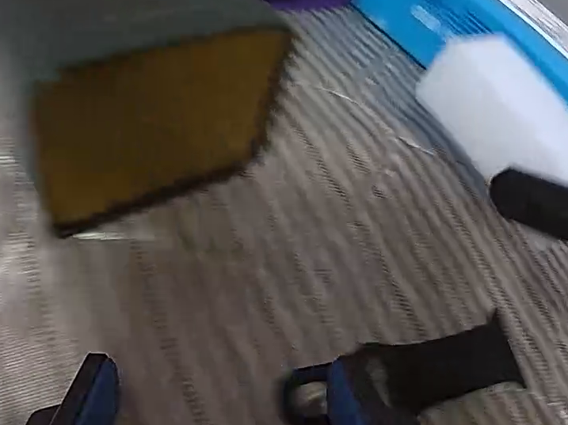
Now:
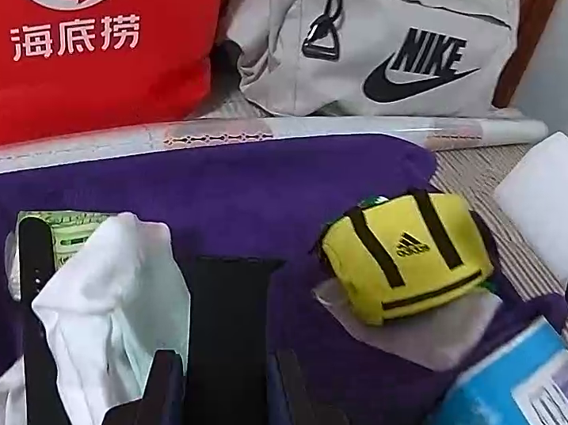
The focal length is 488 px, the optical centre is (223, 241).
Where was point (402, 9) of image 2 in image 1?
out of view
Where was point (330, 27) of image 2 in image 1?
out of view
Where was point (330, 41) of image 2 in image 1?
out of view
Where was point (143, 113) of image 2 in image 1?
out of view
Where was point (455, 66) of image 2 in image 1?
out of view
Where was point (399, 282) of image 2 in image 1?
out of view
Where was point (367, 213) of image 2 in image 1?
out of view
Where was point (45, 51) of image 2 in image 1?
out of view
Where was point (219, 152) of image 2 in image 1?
out of view
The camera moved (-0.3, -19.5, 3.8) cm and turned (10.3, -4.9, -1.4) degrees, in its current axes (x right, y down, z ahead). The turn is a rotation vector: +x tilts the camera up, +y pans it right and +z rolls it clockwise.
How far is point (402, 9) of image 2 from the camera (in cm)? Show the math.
Match in image 1: out of view, so can't triangulate
Depth by eye ≈ 37.1 cm
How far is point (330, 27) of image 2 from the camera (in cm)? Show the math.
Match in image 1: out of view, so can't triangulate
Depth by eye ≈ 37.0 cm
